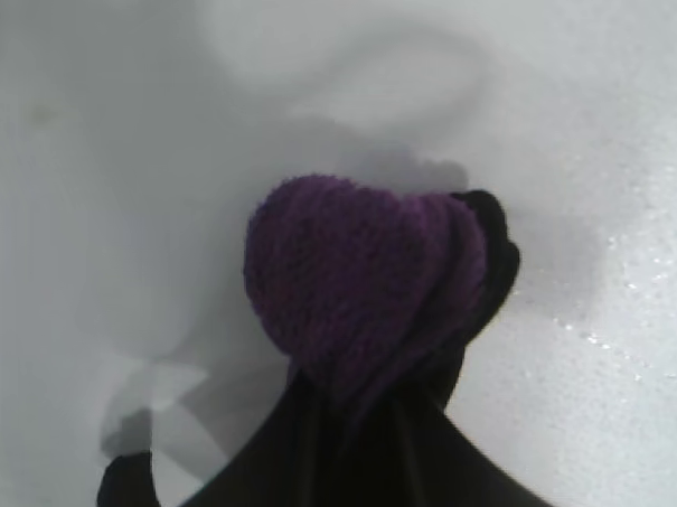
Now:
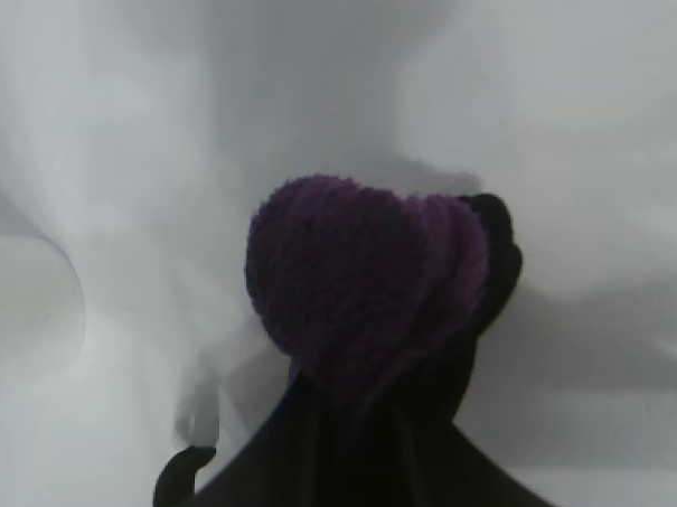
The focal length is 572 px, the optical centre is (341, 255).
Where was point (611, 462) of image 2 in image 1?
[174, 244]
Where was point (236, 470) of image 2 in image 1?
on the gripper
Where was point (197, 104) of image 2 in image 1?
out of view
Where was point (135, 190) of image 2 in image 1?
out of view
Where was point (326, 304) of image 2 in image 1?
moved
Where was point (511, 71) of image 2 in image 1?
out of view
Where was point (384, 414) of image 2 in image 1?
on the gripper
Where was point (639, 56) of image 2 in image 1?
out of view
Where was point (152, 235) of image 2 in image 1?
out of view
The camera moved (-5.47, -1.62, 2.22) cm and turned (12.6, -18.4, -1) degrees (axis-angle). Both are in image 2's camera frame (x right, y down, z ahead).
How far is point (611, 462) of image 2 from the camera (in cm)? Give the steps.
Same point in image 1: (174, 244)
Lens distortion: small
Without the rotation = (174, 244) rotated by (-12.6, 18.4, 1) degrees = (361, 369)
Disparity in x = 361 - 611 = -250 px
Pixels from centre = 361 - 341 = 20 px
Depth = (focal length * move right - pixels from centre * move ahead) / disparity = (572 * (-5.47) - 20 * 2.22) / (-250) = (-3128.84 - 44.4) / (-250) = -3173.24 / (-250) = 12.7 cm
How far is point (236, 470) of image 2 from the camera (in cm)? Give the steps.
Same point in image 1: it moves with the camera, so can't triangulate
Depth by eye ~ 7.8 cm
